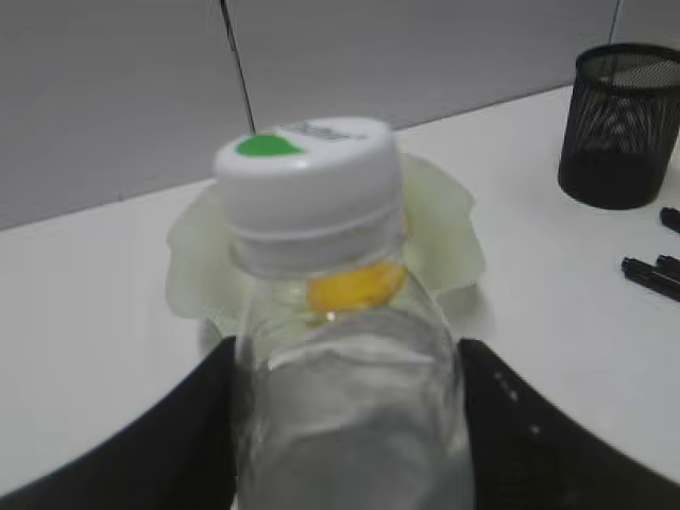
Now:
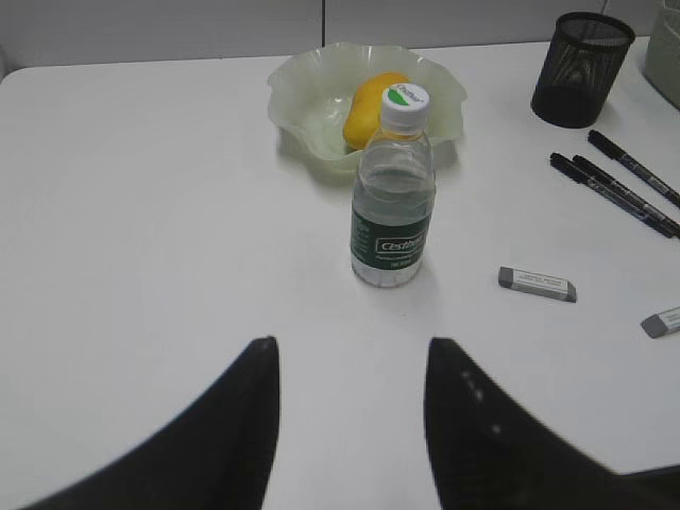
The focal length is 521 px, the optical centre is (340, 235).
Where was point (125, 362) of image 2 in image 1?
out of view
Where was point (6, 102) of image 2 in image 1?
out of view
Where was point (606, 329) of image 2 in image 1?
out of view
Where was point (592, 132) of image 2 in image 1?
[665, 210]
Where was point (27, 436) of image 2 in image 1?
out of view
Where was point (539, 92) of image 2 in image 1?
[567, 163]
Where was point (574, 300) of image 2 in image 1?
out of view
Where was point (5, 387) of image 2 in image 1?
out of view
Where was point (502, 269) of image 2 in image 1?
out of view
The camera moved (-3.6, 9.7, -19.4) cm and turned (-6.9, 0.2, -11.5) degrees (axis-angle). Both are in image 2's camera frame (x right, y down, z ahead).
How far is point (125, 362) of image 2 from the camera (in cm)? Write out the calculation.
Same point in image 1: out of view, so can't triangulate
Estimated depth ≈ 38.5 cm
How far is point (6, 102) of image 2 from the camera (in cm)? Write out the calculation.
Same point in image 1: out of view, so can't triangulate
Estimated depth ≈ 60.4 cm
